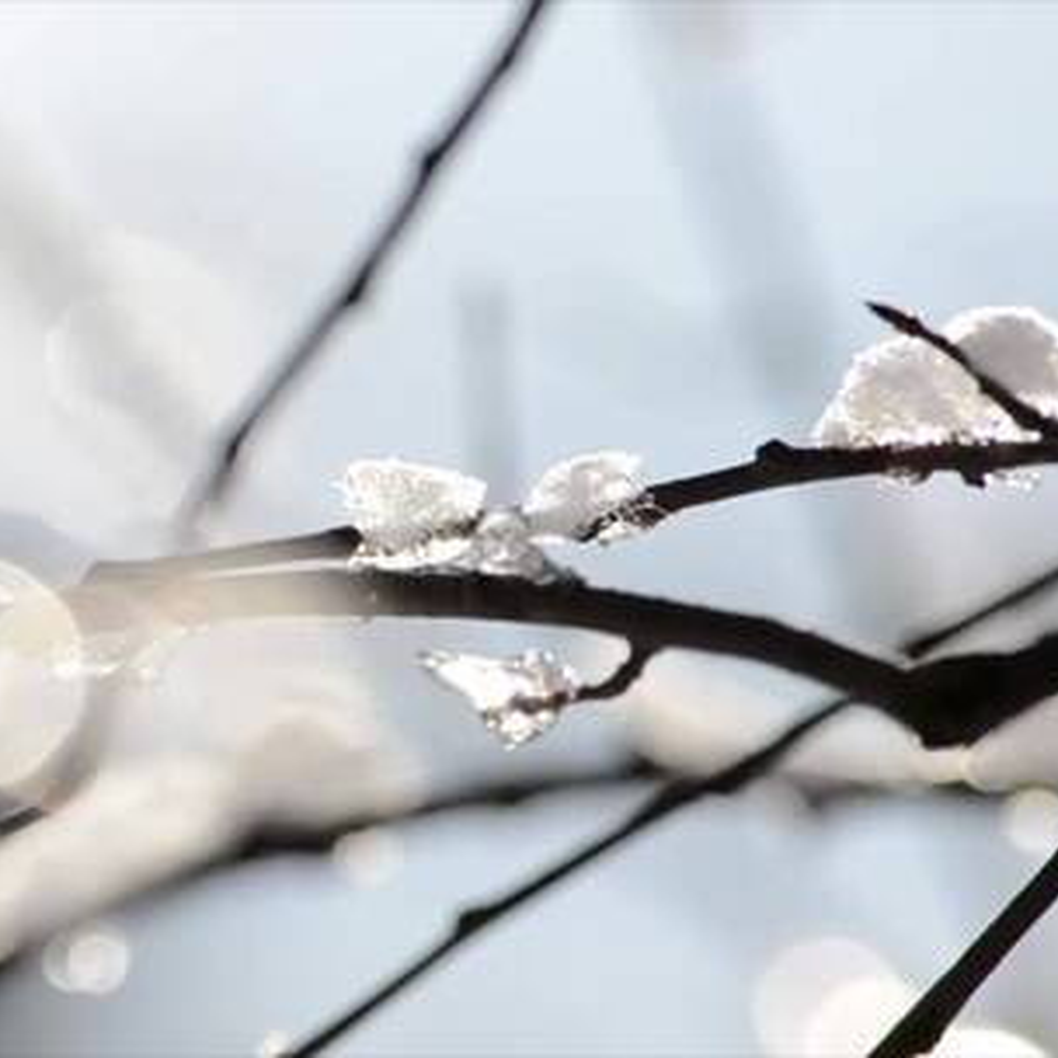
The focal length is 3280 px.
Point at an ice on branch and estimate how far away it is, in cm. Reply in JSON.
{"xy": [475, 530], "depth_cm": 34.7}
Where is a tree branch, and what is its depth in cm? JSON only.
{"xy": [976, 374], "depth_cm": 33.4}
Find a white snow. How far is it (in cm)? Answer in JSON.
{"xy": [955, 398], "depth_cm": 35.7}
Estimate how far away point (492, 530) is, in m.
0.345
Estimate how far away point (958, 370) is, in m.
0.358
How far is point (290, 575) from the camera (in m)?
0.331
